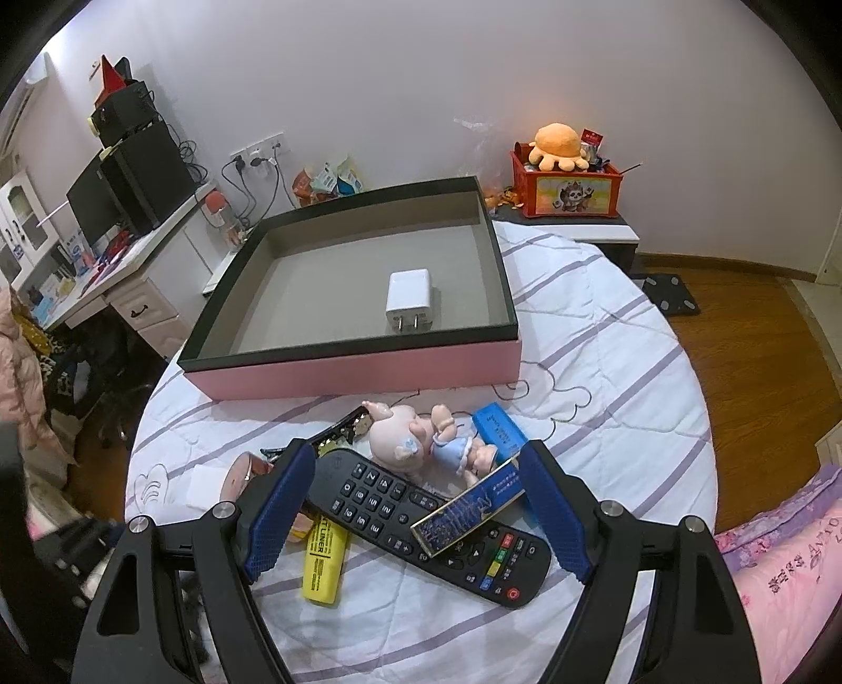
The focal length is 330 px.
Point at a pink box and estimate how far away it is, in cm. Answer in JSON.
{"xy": [293, 319], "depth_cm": 31.3}
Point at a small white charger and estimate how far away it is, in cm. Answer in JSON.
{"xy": [408, 302], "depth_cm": 26.2}
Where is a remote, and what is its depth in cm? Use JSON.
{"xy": [501, 564], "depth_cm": 14.8}
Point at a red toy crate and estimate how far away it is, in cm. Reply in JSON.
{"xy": [548, 193], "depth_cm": 82.2}
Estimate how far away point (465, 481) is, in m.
0.178
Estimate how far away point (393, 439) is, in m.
0.179
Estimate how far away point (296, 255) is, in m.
0.391
